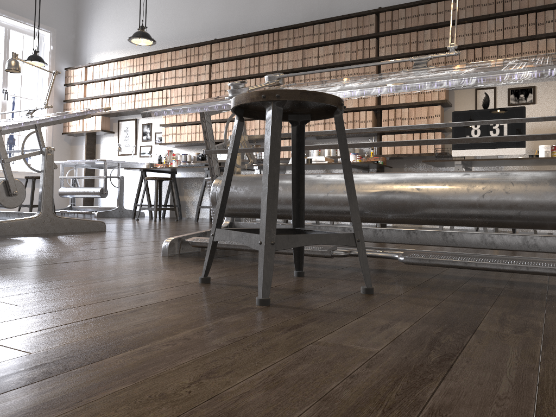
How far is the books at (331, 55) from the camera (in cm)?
571.9
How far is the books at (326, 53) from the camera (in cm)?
575.6
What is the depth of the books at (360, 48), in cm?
554.2
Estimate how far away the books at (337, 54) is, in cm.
569.0
